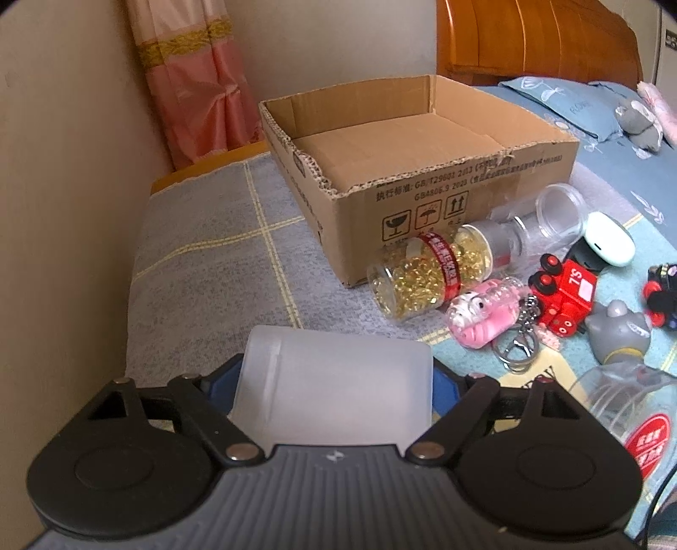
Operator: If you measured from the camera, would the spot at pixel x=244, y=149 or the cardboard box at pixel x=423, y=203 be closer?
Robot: The cardboard box at pixel x=423, y=203 is closer to the camera.
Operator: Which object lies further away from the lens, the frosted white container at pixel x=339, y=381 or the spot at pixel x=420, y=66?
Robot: The spot at pixel x=420, y=66.
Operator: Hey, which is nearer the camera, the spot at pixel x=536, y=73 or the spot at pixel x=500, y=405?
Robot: The nearer one is the spot at pixel x=500, y=405.
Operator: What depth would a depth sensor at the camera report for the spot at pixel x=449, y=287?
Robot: About 173 millimetres.
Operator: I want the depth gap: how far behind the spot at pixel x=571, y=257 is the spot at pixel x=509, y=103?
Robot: 61 millimetres farther.
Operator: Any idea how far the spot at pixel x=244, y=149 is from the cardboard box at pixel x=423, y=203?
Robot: Around 298 millimetres, point to point.
